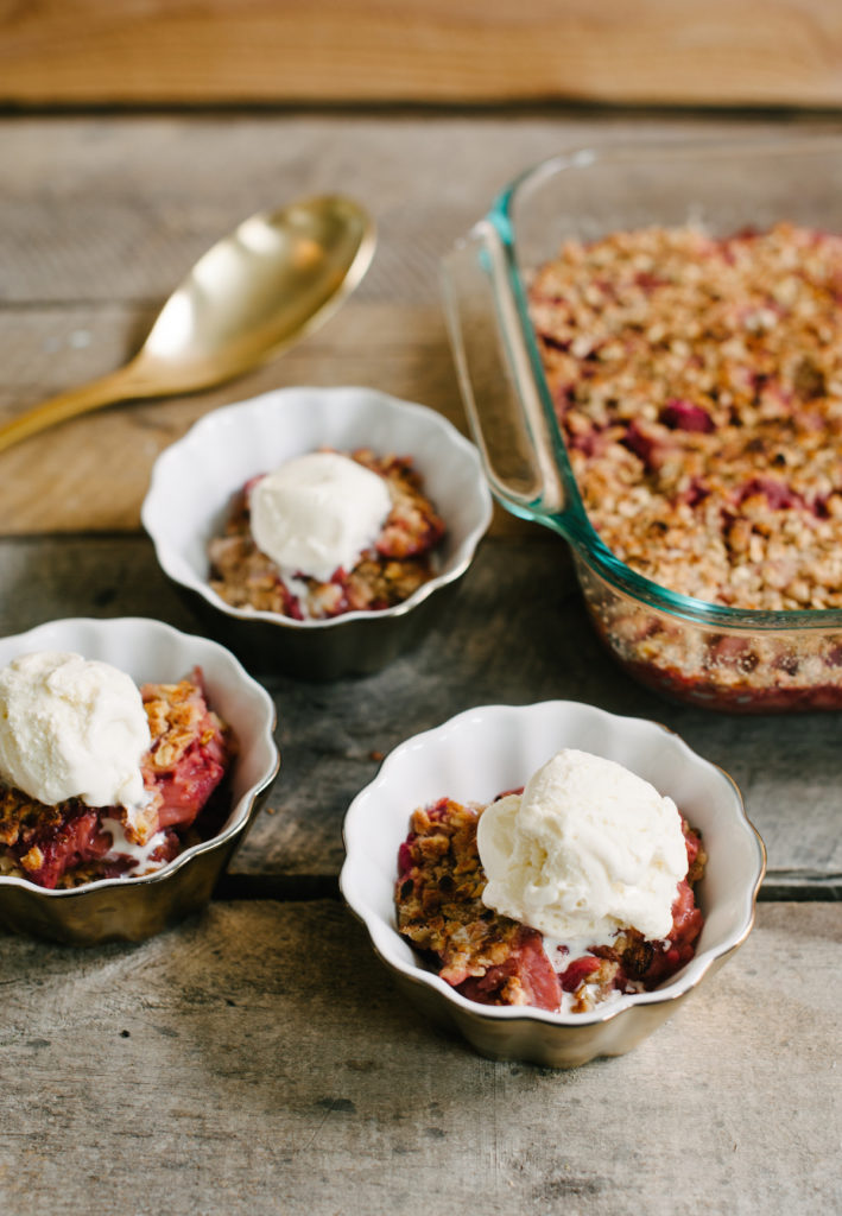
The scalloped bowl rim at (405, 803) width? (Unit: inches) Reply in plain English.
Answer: To fit around the scalloped bowl rim at (405, 803), the fingers should spread 4.4 inches.
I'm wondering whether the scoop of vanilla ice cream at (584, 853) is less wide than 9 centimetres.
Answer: yes
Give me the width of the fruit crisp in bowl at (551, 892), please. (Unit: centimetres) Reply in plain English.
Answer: The physical width of the fruit crisp in bowl at (551, 892) comes out to 8.2 centimetres.
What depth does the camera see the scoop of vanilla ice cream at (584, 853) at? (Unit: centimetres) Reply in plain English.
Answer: The z-distance from the camera to the scoop of vanilla ice cream at (584, 853) is 43.6 centimetres.
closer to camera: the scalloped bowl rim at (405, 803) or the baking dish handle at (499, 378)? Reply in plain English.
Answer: Between the scalloped bowl rim at (405, 803) and the baking dish handle at (499, 378), the one that comes first in depth is the scalloped bowl rim.
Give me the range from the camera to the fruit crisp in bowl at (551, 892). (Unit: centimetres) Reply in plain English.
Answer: Relative to the camera, the fruit crisp in bowl at (551, 892) sits at a depth of 43.5 centimetres.
